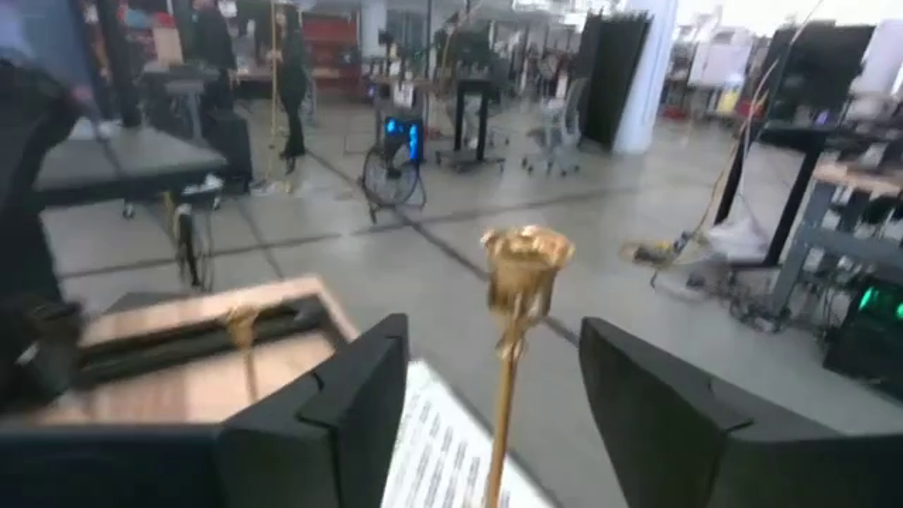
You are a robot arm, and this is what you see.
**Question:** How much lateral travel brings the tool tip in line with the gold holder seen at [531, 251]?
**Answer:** Taken left-right from the claw, the gold holder seen at [531, 251] is located 1.6 cm right.

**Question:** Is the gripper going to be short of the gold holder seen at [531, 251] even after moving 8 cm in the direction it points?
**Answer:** Nope.

